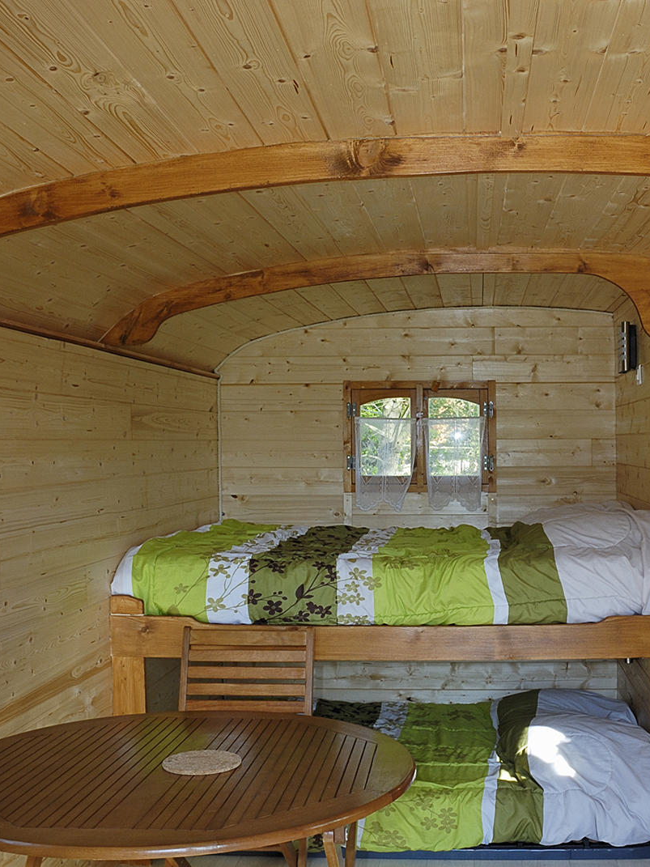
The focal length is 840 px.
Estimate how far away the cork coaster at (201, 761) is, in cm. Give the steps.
Edge pixels: (162, 765), (241, 760)
Physical span ≈ 21.7 cm
Apparent span = √((241 - 162)² + (765 - 760)²) = 79 px
Distance = focal length × physical span / apparent span = 840 × 21.7 / 79 = 230.7 cm
